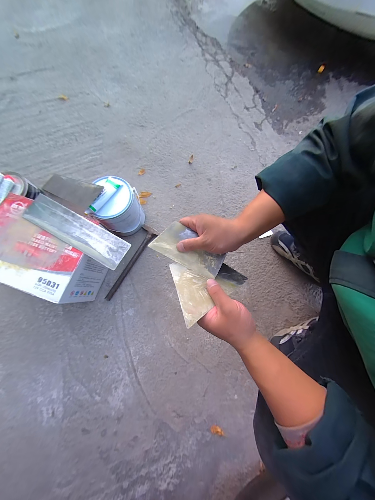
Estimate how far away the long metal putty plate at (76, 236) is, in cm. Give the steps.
Endpoints: (31, 203), (123, 258)
True span ≈ 31.7 cm
Span in pixels = √((123 - 31)² + (258 - 203)²) = 107 px
Focal length ≈ 160 px
Depth = focal length × true span / span in pixels = 160 × 31.7 / 107 = 47.4 cm
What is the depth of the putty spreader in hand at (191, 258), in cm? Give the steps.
Endpoints: (160, 233), (220, 268)
True span ≈ 13.8 cm
Span in pixels = √((220 - 160)² + (268 - 233)²) = 69 px
Depth = focal length × true span / span in pixels = 160 × 13.8 / 69 = 32.0 cm
